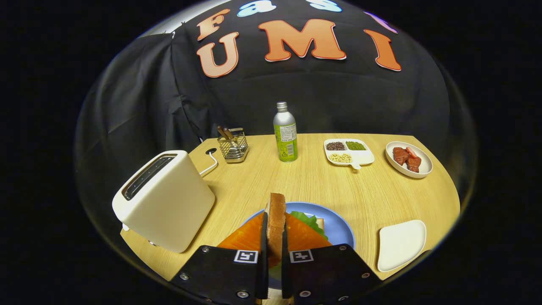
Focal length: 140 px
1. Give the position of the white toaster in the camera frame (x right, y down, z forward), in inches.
[-6.8, 2.9, 6.2]
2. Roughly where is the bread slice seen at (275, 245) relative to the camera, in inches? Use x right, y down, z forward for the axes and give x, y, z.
[0.0, 3.0, 3.4]
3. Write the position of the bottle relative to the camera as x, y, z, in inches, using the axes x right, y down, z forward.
[0.9, -4.4, 14.1]
